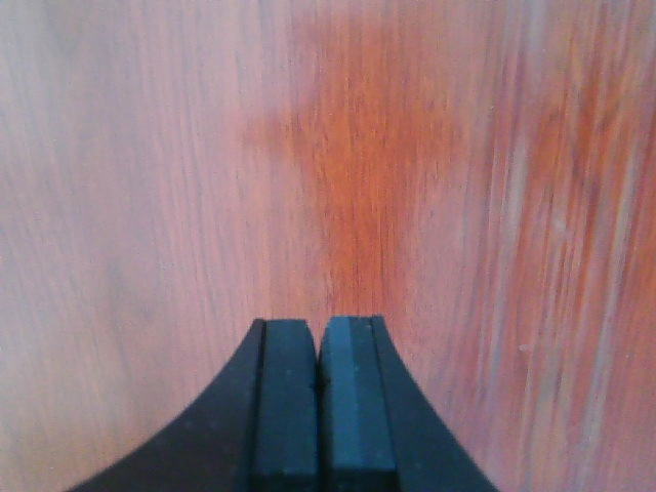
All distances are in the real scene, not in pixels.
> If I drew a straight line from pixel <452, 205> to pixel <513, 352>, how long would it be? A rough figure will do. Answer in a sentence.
The segment joining pixel <452, 205> and pixel <513, 352> has a length of 8 cm.
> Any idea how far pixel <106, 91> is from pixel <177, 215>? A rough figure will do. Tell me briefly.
distance from pixel <106, 91> to pixel <177, 215> is roughly 6 cm
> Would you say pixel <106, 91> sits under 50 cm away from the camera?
yes
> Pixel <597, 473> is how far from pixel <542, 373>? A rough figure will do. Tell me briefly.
distance from pixel <542, 373> to pixel <597, 473> is roughly 7 cm
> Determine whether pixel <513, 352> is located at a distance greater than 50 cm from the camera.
no
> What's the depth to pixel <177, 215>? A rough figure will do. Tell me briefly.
Pixel <177, 215> appears at a camera distance of 24 cm.
